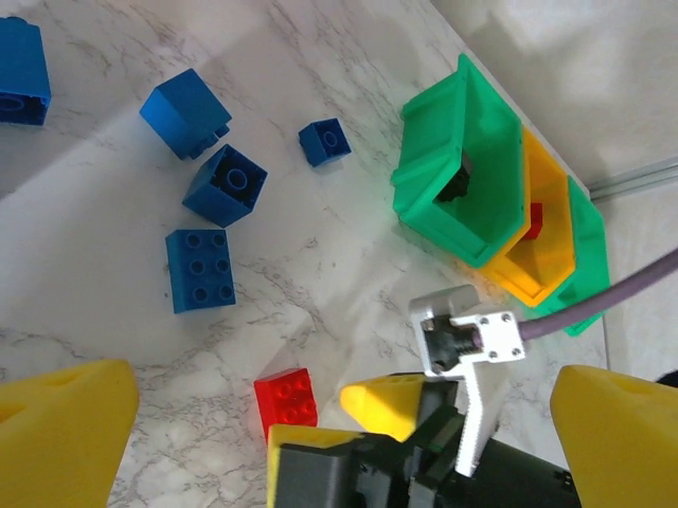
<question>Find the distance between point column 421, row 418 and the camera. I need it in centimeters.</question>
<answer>25.1 cm</answer>
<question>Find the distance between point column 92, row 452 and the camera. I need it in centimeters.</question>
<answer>7.9 cm</answer>
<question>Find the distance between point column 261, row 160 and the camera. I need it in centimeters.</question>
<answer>31.5 cm</answer>
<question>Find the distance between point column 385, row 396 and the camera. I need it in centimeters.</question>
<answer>26.7 cm</answer>
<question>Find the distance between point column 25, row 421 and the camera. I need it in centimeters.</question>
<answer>6.4 cm</answer>
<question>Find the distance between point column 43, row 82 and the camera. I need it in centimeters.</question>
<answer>20.0 cm</answer>
